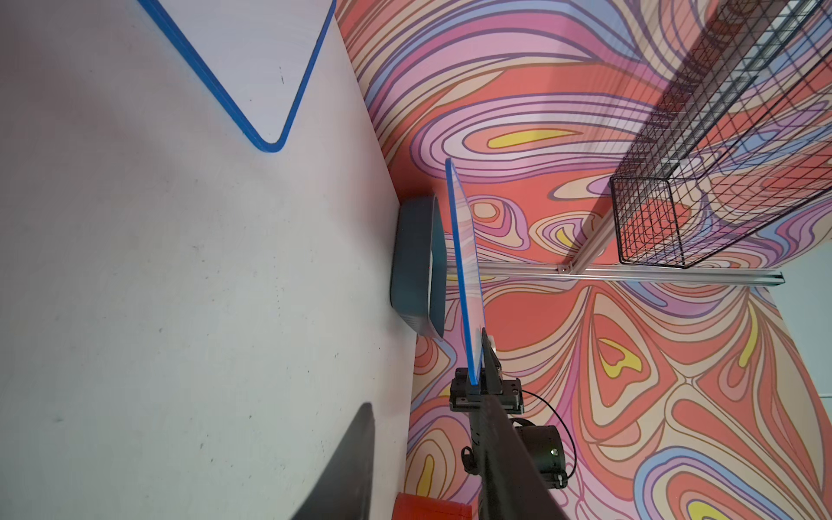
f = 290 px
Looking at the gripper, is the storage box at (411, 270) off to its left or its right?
left
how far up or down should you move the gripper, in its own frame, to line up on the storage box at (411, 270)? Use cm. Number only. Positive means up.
-16.5
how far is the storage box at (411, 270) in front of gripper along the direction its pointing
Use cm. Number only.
38.6
